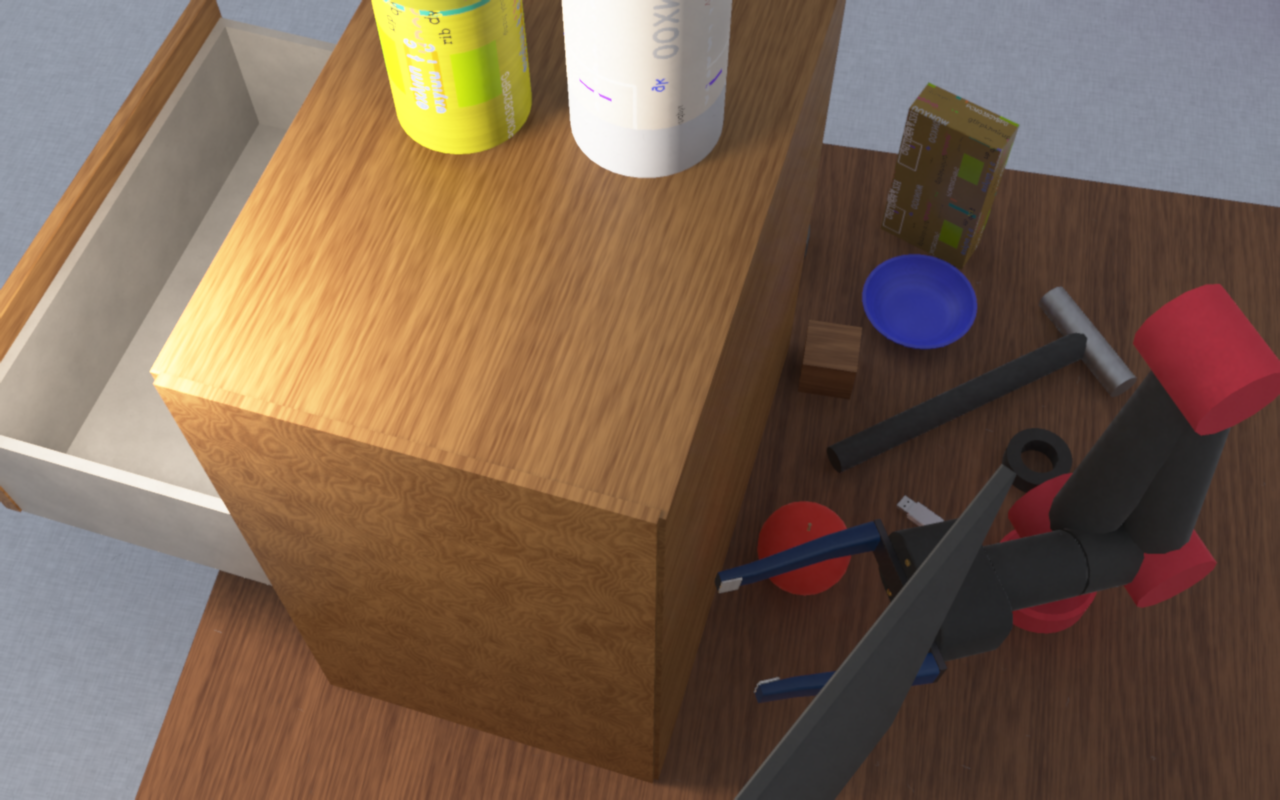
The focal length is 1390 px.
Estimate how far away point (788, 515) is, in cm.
111.9
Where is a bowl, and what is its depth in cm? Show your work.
Pixel: (919, 301)
Edges: (863, 301), (976, 301)
Span in the image = 976 - 863 = 113 px
Physical span ≈ 10.3 cm
Depth = focal length * physical span / span in the image = 1390 * 10.3 / 113 = 126.7 cm
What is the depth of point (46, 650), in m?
1.833
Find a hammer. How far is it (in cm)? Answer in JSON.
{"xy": [996, 383], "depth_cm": 122.9}
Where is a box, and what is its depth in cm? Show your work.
Pixel: (947, 174)
Edges: (897, 159), (995, 193)
Span in the image = sqrt((995 - 897)^2 + (193 - 159)^2) = 104 px
Physical span ≈ 9.3 cm
Depth = focal length * physical span / span in the image = 1390 * 9.3 / 104 = 124.3 cm
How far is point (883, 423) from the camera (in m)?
1.210
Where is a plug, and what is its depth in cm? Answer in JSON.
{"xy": [917, 512], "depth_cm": 118.3}
